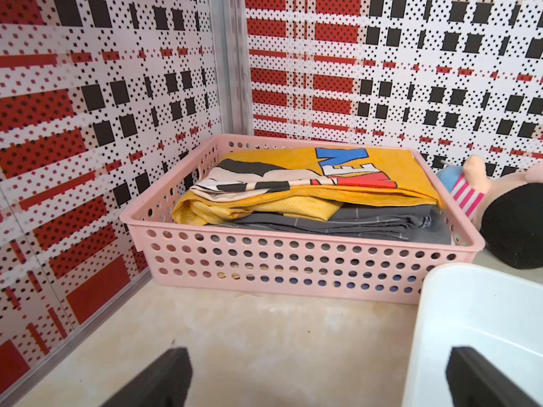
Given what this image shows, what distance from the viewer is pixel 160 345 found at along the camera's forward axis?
264 mm

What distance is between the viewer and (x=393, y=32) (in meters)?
0.39

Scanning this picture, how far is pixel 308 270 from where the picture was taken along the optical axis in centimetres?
27.9

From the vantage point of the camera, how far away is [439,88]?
1.293 ft

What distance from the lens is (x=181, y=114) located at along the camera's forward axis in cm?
42.9

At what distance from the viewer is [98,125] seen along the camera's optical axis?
12.62 inches

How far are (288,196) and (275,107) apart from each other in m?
0.28

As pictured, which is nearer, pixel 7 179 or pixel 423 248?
pixel 423 248

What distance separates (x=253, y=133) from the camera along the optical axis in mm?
559

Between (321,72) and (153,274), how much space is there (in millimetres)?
370

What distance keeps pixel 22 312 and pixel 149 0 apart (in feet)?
1.06

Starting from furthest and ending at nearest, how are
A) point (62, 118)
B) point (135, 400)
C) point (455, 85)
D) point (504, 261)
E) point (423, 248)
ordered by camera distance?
point (455, 85) → point (504, 261) → point (62, 118) → point (423, 248) → point (135, 400)

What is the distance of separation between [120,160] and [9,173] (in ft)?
0.33

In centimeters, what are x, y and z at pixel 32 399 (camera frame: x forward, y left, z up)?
(23.8, 17.3, -13.7)

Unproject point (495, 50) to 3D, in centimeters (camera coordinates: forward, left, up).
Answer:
(34.5, -31.6, 20.3)

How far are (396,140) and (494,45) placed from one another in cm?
18.0

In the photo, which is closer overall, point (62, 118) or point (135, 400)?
point (135, 400)

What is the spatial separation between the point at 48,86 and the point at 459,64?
1.587ft

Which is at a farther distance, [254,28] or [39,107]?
[254,28]

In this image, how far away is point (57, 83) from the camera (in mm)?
280

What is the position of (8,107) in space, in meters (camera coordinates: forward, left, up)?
(0.253, 0.200, 0.070)

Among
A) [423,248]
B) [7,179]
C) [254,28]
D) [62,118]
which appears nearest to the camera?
[423,248]

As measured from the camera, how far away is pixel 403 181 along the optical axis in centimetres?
30.5
